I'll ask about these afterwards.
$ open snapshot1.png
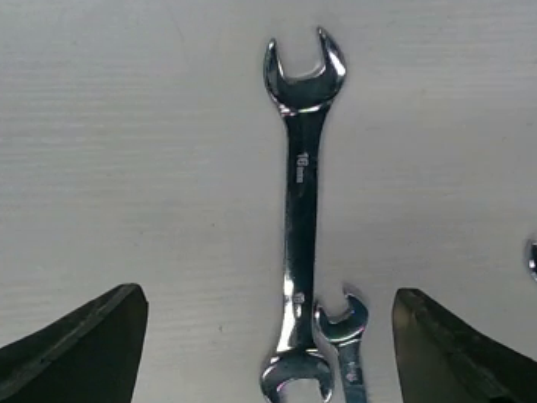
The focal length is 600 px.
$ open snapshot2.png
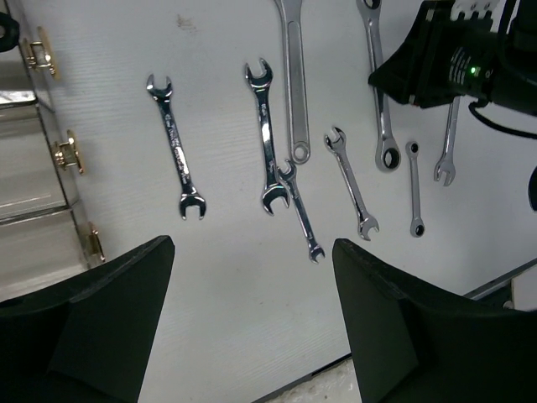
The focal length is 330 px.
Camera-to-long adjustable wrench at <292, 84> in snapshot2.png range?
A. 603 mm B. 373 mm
B. 373 mm
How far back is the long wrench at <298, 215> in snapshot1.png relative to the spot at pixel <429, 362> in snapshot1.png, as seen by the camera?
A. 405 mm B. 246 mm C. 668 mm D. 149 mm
D. 149 mm
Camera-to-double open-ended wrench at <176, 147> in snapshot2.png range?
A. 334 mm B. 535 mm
A. 334 mm
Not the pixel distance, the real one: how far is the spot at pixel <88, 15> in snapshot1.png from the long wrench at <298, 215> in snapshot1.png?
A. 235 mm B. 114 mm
B. 114 mm
